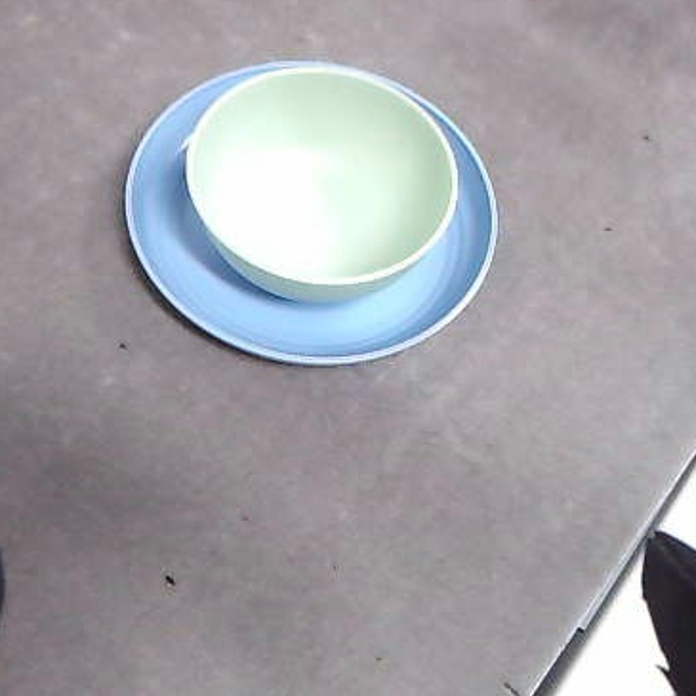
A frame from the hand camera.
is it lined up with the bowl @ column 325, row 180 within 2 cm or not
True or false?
true
